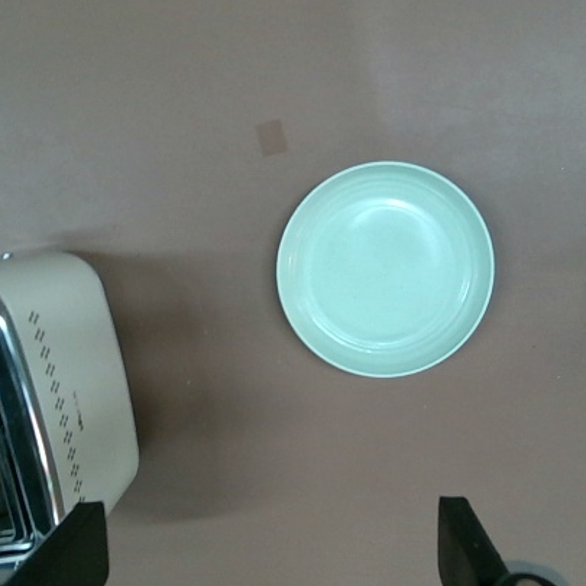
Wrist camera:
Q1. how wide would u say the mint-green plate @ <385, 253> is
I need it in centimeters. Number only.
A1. 20.1

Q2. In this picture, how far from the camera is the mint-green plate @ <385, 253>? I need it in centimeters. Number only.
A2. 53.0

